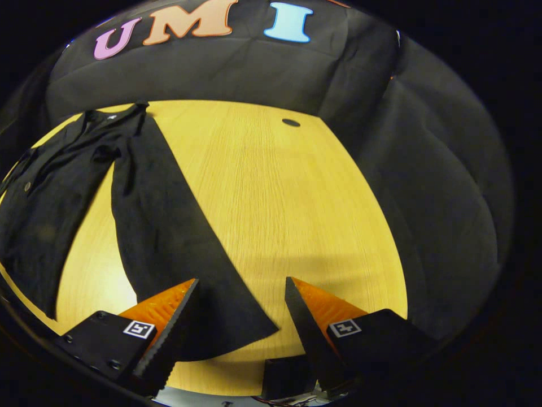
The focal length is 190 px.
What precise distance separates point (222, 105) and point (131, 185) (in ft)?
1.51

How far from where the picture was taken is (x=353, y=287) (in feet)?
0.69

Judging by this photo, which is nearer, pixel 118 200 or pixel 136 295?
pixel 136 295

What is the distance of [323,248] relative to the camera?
0.24 meters

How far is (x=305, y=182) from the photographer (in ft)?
1.09

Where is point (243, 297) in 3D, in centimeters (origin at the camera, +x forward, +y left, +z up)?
(16.9, 2.5, -11.0)

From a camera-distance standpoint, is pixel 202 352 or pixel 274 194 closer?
pixel 202 352

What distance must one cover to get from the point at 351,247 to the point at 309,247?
7.6 centimetres

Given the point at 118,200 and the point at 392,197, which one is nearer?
the point at 118,200

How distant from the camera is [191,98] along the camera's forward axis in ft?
1.91

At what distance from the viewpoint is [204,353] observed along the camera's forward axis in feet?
0.37

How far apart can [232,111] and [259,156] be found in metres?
0.28

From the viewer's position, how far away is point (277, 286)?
189mm

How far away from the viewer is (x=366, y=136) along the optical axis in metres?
0.76

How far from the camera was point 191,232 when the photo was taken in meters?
0.21

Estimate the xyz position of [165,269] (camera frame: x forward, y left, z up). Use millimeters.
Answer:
(165, 112, -79)

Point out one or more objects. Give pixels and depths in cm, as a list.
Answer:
- sleeve (171, 226): 20.3 cm

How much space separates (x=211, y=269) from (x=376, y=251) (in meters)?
0.26
